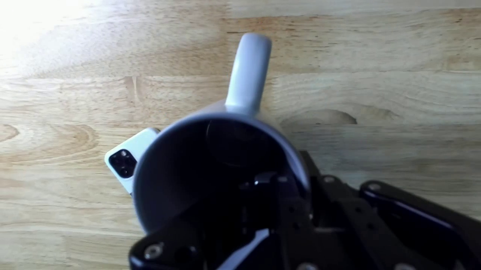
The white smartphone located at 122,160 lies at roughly 12.0 in from the camera.
